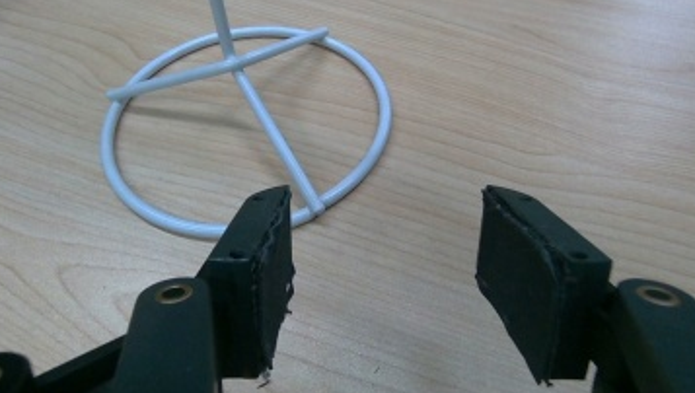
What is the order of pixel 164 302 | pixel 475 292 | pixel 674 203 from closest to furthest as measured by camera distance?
pixel 164 302 → pixel 475 292 → pixel 674 203

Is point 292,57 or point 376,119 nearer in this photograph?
point 376,119

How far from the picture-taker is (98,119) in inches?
8.07

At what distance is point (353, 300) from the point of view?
152 mm

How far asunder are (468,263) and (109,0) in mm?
268

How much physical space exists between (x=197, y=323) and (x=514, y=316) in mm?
61

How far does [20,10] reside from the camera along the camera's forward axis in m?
0.261

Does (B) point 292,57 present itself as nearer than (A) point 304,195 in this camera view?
No

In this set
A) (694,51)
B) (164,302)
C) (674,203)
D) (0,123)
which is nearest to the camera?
(164,302)

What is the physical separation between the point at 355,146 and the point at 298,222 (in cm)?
4.7

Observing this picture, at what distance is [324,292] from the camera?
0.153 m

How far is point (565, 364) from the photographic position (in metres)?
0.074

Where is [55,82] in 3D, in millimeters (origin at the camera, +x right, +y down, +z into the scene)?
(-154, -60, 222)

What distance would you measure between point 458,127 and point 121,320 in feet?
0.525

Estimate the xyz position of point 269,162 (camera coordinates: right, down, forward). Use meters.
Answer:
(-0.034, -0.015, 0.188)

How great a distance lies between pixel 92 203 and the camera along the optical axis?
0.582 ft

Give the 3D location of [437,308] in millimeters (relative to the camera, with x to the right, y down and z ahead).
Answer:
(32, 39, 150)

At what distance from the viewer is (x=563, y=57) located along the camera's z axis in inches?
8.95

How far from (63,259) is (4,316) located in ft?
0.082

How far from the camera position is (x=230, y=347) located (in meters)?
0.074

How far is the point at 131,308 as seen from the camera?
15.1 cm

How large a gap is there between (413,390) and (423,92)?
0.458ft

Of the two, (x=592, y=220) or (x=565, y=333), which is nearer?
(x=565, y=333)
